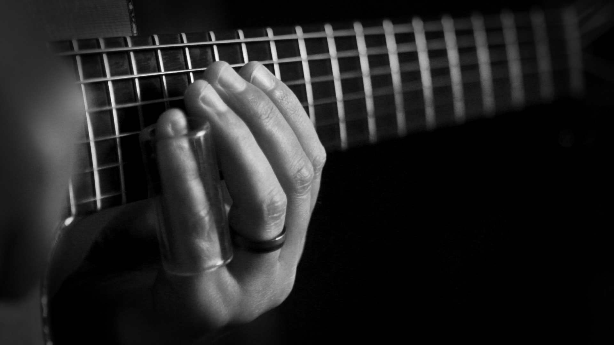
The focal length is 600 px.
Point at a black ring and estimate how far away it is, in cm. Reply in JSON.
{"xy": [258, 243], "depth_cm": 24.8}
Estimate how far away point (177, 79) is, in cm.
23.9
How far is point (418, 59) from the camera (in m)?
0.370
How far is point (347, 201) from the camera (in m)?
0.310
